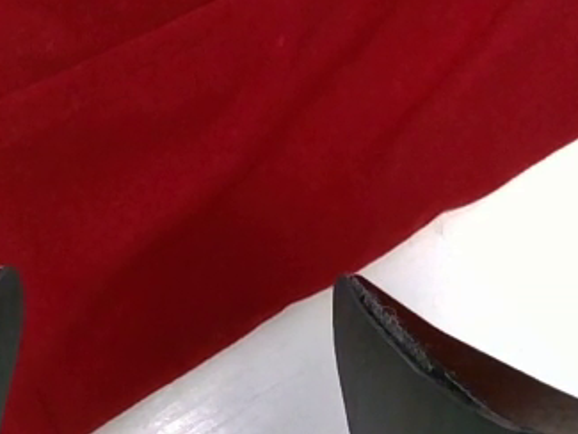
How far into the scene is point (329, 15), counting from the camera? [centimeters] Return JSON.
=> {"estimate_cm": 26.0}
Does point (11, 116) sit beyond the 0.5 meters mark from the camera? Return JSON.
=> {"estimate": false}
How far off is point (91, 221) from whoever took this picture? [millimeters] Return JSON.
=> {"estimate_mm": 232}
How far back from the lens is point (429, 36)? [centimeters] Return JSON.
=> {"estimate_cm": 27.3}
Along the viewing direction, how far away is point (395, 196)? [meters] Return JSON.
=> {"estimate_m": 0.266}
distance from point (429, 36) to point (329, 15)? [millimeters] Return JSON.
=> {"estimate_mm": 41}
